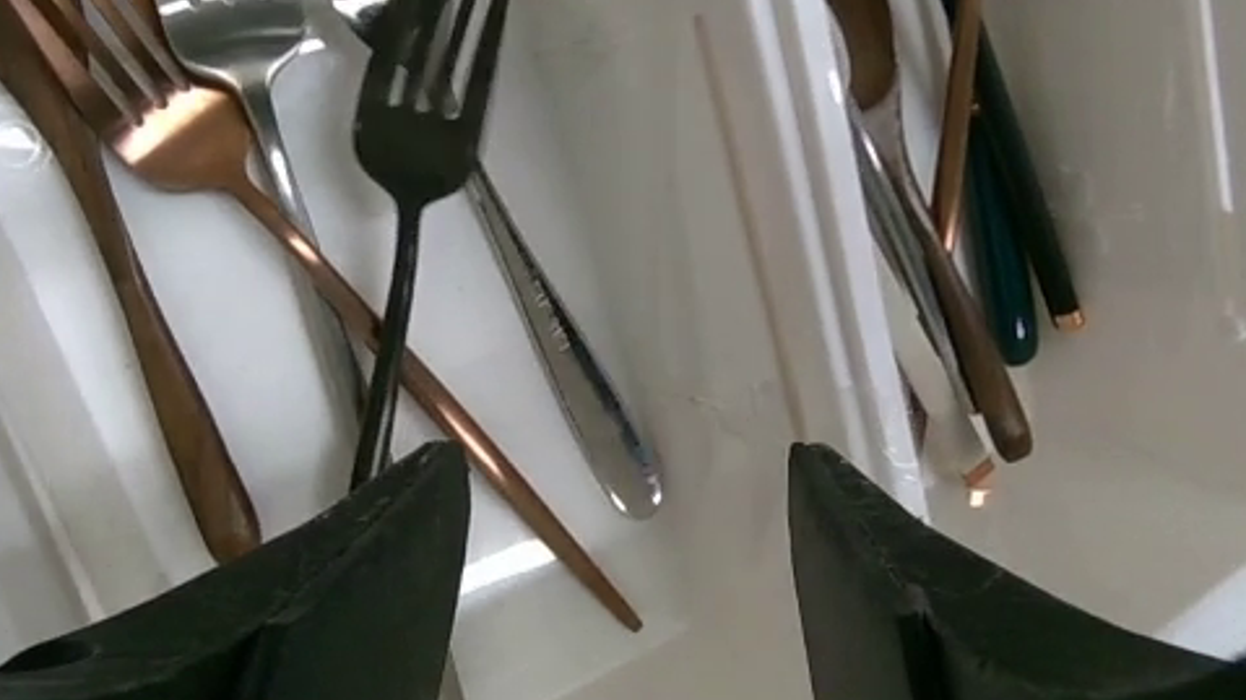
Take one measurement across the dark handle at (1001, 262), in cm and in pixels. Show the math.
Physical size ≈ 8.0 cm
Opposite edges: (975, 121), (1021, 366)
Size in the image = sqrt((1021 - 975)^2 + (366 - 121)^2) = 249 px
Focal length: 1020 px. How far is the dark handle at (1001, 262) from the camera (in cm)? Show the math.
Distance from the camera = focal length * physical size / size in the image = 1020 * 8.0 / 249 = 32.8 cm
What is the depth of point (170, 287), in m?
0.218
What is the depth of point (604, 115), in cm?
22.9
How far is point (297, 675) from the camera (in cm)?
8.3
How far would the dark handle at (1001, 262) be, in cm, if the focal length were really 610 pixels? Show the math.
Distance from the camera = focal length * physical size / size in the image = 610 * 8.0 / 249 = 19.6 cm
